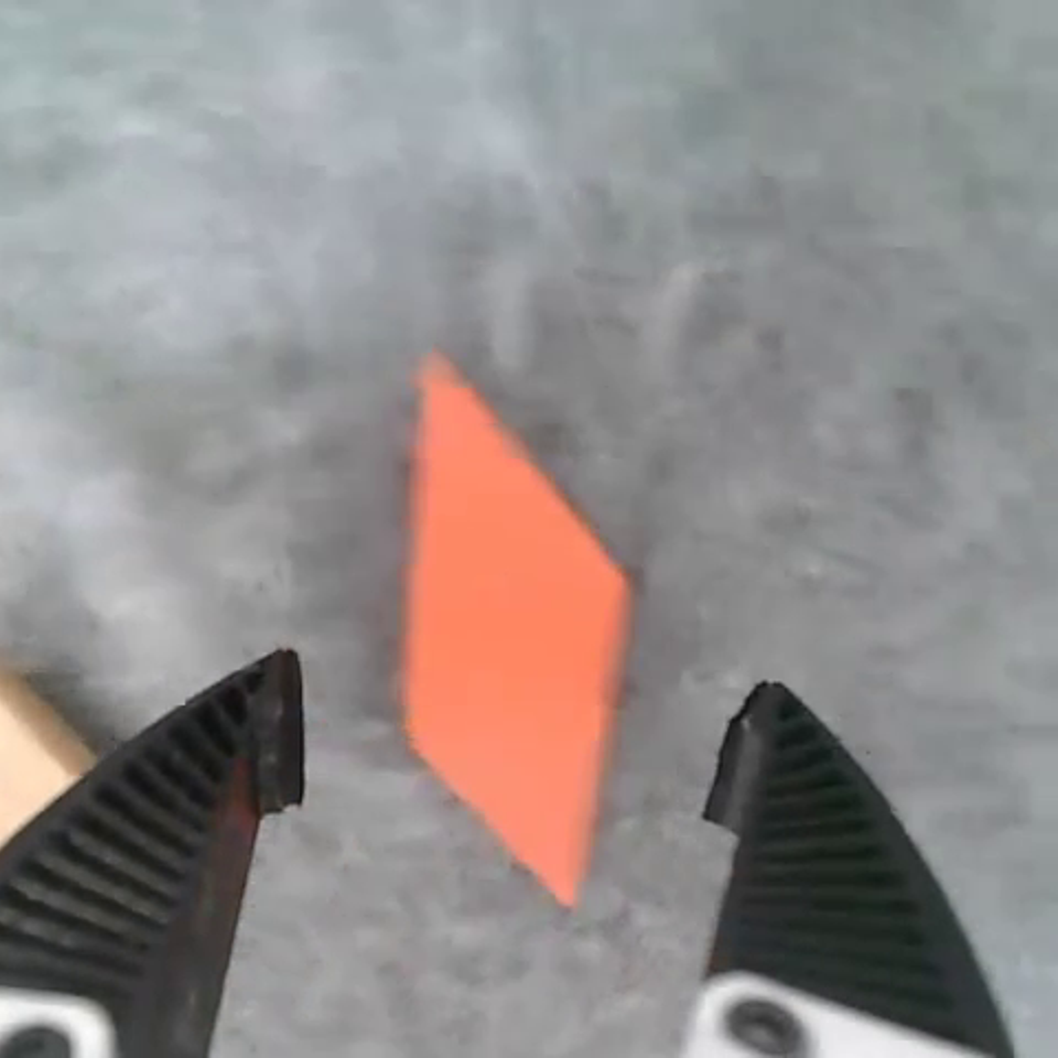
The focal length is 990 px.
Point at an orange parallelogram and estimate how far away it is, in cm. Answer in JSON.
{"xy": [512, 631], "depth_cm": 13.6}
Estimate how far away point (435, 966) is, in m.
0.151
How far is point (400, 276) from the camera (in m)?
0.124
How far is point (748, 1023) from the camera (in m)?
0.075
